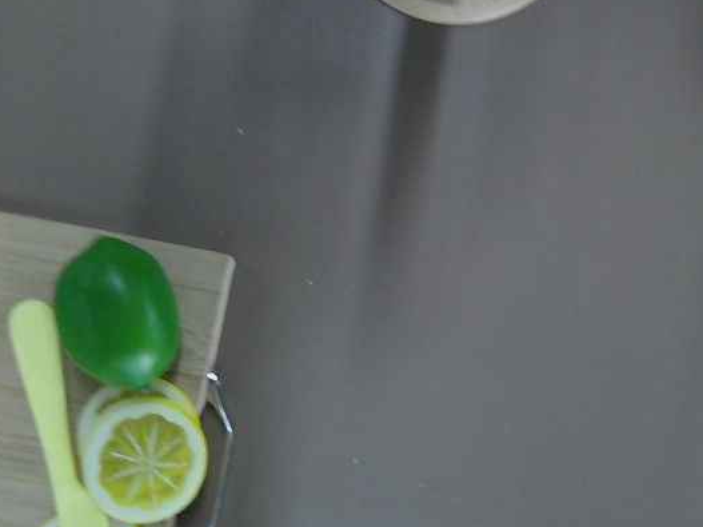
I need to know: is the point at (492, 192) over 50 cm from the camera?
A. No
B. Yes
A
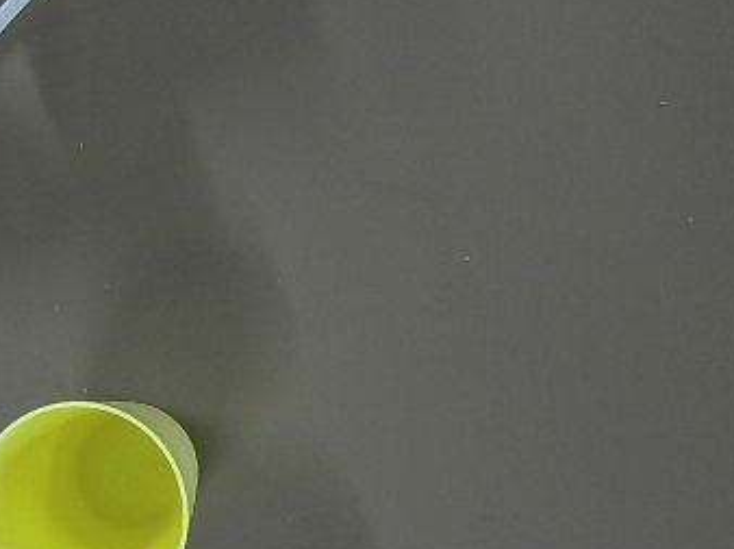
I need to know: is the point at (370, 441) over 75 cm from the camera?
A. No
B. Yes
A
